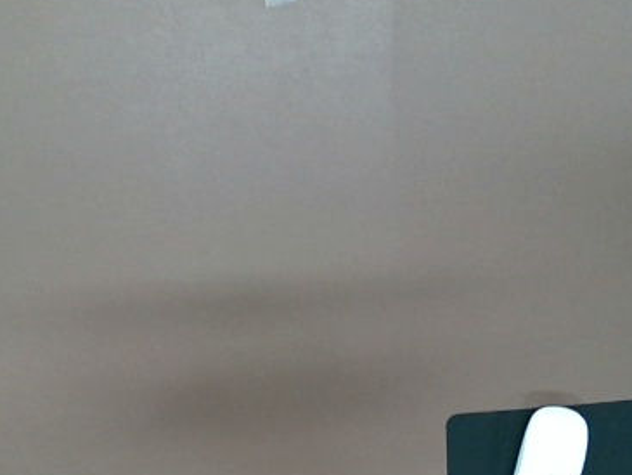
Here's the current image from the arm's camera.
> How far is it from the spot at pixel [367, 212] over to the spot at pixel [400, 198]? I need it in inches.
1.2 inches
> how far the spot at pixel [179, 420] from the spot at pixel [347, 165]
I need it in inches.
10.9 inches
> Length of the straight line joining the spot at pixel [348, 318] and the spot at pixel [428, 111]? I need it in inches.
7.4 inches
